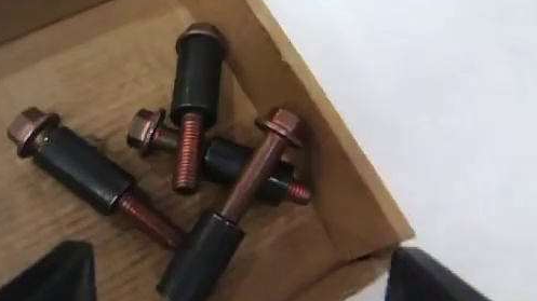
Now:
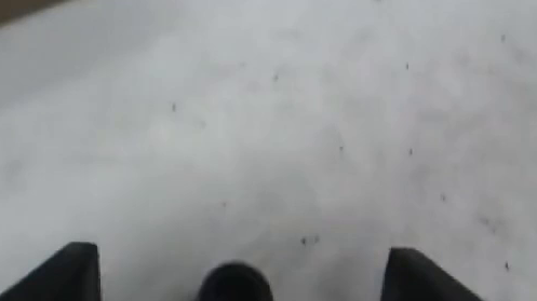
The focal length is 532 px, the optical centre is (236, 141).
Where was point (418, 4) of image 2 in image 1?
out of view
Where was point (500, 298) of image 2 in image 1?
out of view
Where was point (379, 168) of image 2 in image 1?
out of view
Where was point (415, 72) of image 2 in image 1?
out of view
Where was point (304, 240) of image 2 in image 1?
out of view
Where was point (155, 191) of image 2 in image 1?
out of view
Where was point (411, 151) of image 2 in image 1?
out of view
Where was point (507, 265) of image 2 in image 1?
out of view
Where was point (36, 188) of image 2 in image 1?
out of view
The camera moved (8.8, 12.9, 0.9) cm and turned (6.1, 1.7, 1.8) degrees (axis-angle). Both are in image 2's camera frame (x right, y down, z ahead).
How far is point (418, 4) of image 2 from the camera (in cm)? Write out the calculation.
Match in image 1: out of view, so can't triangulate
Estimated depth ≈ 21.4 cm
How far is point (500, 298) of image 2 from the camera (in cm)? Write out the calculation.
Match in image 1: out of view, so can't triangulate
Estimated depth ≈ 16.7 cm
